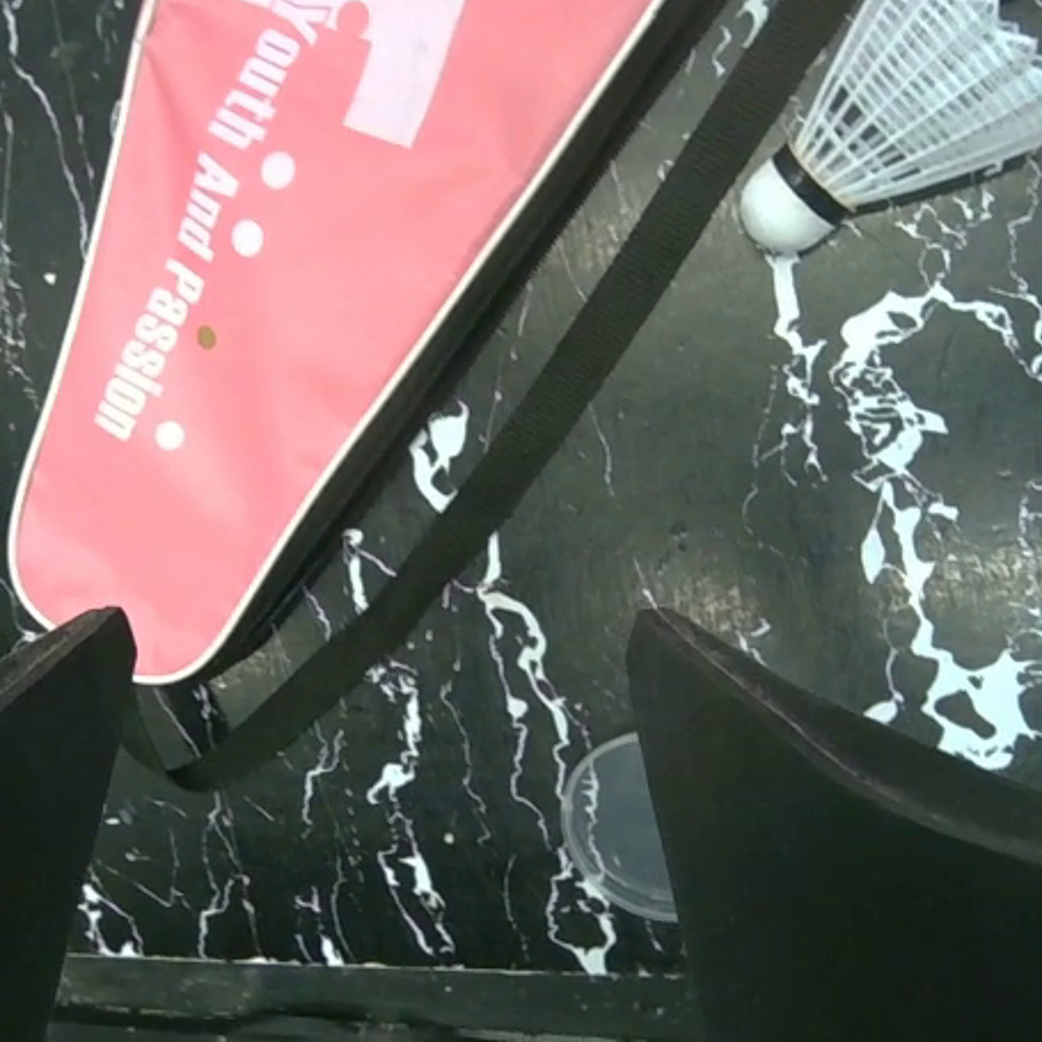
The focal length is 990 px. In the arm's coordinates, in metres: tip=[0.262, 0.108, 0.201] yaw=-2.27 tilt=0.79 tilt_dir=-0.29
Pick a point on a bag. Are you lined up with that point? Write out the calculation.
Bag: pixel (390, 92)
Spot straight below the gripper: (602, 482)
Error right in the image: about -0.067 m
Error up in the image: about 0.123 m
Image right, in the arm's axes = (cos(yaw), sin(yaw)) = (cos(-2.27), sin(-2.27)) = (-0.644, -0.765)
Image up, in the arm's axes = (-sin(yaw), cos(yaw)) = (0.765, -0.644)
Move = error right * image right + error up * image up = -0.067 * (-0.644, -0.765) + 0.123 * (0.765, -0.644) = (0.137, -0.028) m
Goal = tip + move = (0.262, 0.108) + (0.137, -0.028) = (0.399, 0.080) m
Length of the move = sqrt(0.137^2 + (-0.028)^2) = 0.140 m
Lined up (within 0.02 m)? 0.140 >= 0.02, so no
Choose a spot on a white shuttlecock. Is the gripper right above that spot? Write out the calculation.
White shuttlecock: pixel (942, 92)
Spot straight below the gripper: (602, 482)
Error right in the image: about 0.086 m
Error up in the image: about 0.103 m
Image right, in the arm's axes = (cos(yaw), sin(yaw)) = (cos(-2.27), sin(-2.27)) = (-0.644, -0.765)
Image up, in the arm's axes = (-sin(yaw), cos(yaw)) = (0.765, -0.644)
Move = error right * image right + error up * image up = 0.086 * (-0.644, -0.765) + 0.103 * (0.765, -0.644) = (0.023, -0.132) m
Goal = tip + move = (0.262, 0.108) + (0.023, -0.132) = (0.285, -0.024) m
Length of the move = sqrt(0.023^2 + (-0.132)^2) = 0.134 m
Lined up (within 0.02 m)? 0.134 >= 0.02, so no
